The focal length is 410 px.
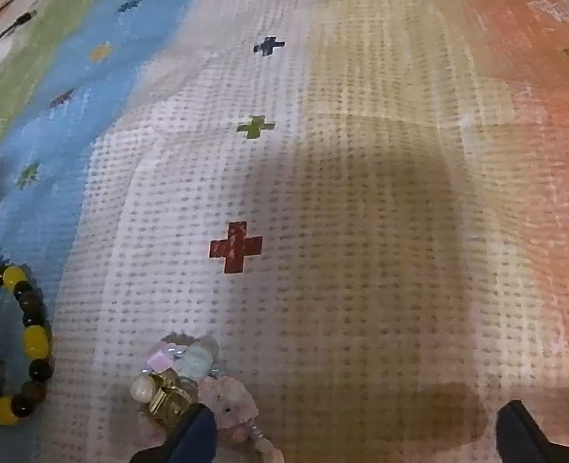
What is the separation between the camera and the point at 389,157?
0.504 feet

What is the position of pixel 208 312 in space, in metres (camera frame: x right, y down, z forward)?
(-0.026, 0.027, 0.136)

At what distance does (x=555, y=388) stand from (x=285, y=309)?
93 mm

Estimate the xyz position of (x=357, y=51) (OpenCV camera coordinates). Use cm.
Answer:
(3.2, -9.1, 18.9)

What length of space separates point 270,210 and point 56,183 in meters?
0.123

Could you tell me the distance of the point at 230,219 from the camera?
0.501 ft

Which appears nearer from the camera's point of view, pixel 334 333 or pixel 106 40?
pixel 334 333

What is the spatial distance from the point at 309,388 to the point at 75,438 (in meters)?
0.092

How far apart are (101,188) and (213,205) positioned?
6.3cm

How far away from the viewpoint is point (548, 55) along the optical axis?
0.182 metres

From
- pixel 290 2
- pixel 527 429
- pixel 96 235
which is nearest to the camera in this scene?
pixel 527 429

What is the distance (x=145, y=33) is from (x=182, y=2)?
40mm

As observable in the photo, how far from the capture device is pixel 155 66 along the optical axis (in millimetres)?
224

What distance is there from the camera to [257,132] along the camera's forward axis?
172mm

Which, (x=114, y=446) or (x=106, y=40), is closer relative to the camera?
(x=114, y=446)

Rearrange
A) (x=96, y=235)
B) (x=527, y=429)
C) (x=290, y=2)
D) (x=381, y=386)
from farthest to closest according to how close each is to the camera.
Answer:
1. (x=290, y=2)
2. (x=96, y=235)
3. (x=381, y=386)
4. (x=527, y=429)

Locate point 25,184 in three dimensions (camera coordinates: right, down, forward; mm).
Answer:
(-149, -33, 199)

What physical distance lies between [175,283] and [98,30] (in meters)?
0.253

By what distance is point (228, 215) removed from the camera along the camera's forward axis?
0.504 feet

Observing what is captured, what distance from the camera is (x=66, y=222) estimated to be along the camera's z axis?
17.4cm

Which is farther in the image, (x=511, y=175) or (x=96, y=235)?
(x=96, y=235)

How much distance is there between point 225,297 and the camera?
13.8 cm

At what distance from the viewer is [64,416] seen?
130 mm
